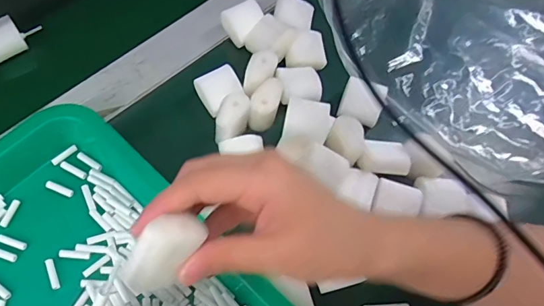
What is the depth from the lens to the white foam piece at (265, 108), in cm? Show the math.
Edges: (273, 77), (254, 131)
Physical size across the line of sight ≈ 4.8 cm
Size in pixels = √((273 − 254)² + (131 − 77)²) = 57 px
Focal length ≈ 430 px
Distance = focal length × physical size / size in pixels = 430 × 4.8 / 57 = 36.2 cm
